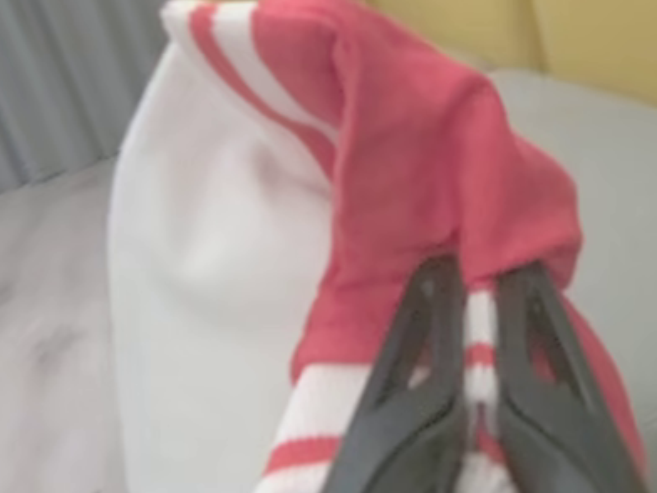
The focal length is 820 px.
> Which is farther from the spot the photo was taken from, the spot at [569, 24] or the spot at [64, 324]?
Farther: the spot at [64, 324]
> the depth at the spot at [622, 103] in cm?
Looks like 117 cm.
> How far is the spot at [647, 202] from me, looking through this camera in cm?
It's 82 cm away.
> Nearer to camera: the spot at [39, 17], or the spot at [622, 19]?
Pretty sure it's the spot at [622, 19].
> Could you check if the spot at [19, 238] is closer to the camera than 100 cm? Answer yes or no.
no
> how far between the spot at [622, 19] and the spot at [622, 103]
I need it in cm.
Roughly 18 cm in a straight line.
